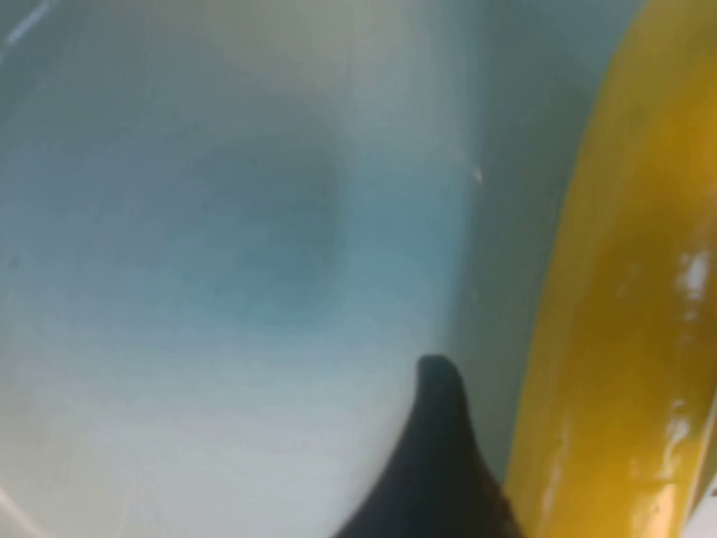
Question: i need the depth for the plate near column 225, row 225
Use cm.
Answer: 14.9

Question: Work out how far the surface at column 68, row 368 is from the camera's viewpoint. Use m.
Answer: 0.156

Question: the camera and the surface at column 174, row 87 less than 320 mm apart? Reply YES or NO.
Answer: YES

